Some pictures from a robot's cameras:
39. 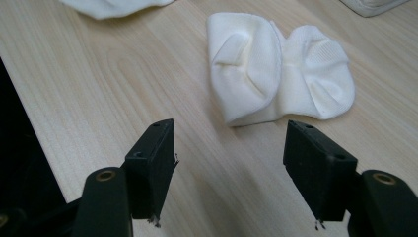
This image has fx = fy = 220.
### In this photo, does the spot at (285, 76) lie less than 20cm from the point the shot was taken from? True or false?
true

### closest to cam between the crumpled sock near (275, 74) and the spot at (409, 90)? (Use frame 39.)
crumpled sock near (275, 74)

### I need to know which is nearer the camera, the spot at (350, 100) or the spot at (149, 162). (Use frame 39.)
spot at (149, 162)

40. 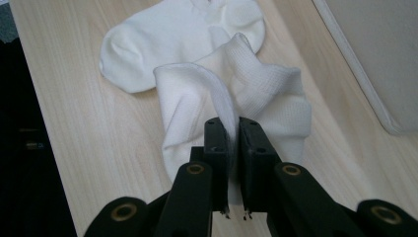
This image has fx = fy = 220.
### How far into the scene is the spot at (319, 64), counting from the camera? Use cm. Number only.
19.7

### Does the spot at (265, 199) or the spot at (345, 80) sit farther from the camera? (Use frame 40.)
spot at (345, 80)

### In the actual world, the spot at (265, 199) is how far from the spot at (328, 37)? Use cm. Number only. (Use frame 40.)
19.0

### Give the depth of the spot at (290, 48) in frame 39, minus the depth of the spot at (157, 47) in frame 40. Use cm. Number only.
-4.7

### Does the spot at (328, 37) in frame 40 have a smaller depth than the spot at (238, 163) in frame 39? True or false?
false

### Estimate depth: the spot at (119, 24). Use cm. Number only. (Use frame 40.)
20.8

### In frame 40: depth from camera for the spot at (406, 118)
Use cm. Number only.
16.3

